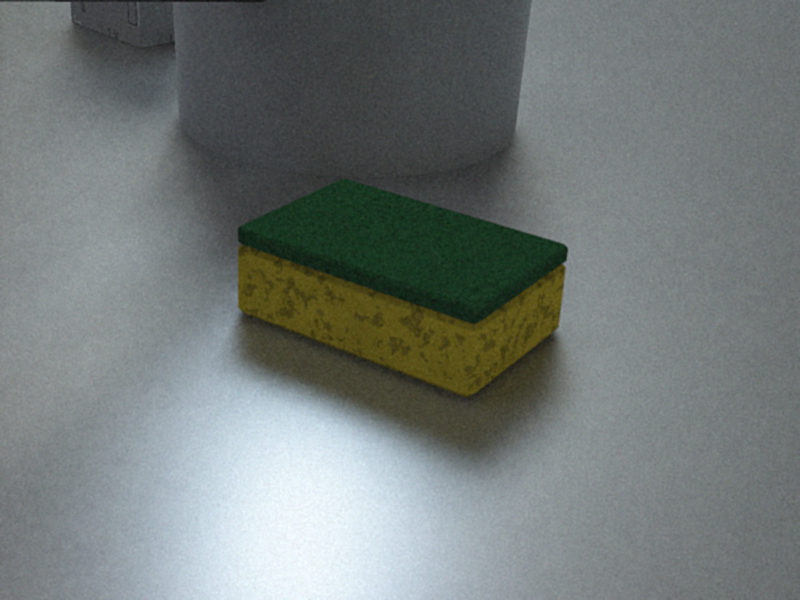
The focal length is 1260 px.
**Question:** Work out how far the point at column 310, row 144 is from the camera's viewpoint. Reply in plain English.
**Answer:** In this image, the depth of the point at column 310, row 144 is roughly 54.3 cm.

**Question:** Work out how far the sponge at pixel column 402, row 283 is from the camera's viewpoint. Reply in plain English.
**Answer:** In this image, the depth of the sponge at pixel column 402, row 283 is roughly 38.3 cm.

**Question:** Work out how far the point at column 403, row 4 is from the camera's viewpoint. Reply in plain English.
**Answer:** In this image, the depth of the point at column 403, row 4 is roughly 51.6 cm.

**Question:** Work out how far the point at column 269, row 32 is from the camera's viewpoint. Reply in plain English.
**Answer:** In this image, the depth of the point at column 269, row 32 is roughly 52.5 cm.

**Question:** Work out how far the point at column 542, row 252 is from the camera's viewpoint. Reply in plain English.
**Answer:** In this image, the depth of the point at column 542, row 252 is roughly 40.8 cm.

